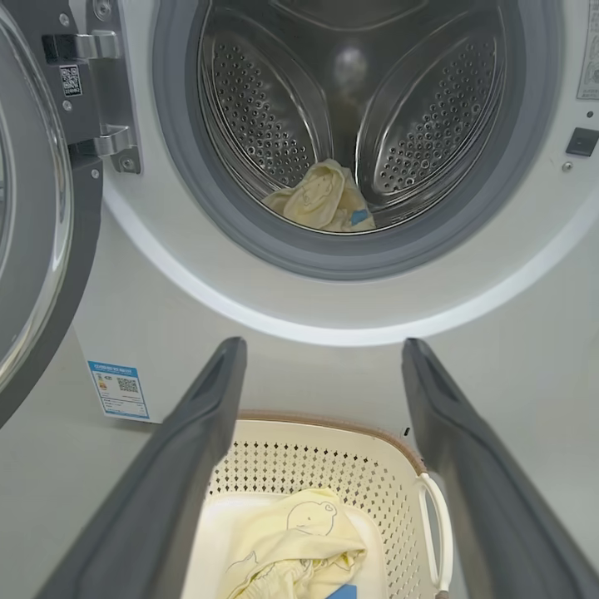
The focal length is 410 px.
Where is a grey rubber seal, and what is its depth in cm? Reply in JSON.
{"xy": [387, 252], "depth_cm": 39.5}
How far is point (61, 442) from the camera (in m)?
0.551
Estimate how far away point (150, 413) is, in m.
0.545
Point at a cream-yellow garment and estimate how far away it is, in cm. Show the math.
Pixel: (299, 547)
Endpoints: (233, 544), (363, 544)
Size in the image = 363 - 233 = 130 px
Actual size ~ 14.0 cm
Depth = focal length * actual size / size in the image = 410 * 14.0 / 130 = 44.2 cm
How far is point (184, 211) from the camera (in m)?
0.390
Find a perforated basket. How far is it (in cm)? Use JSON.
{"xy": [294, 454], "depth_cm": 47.5}
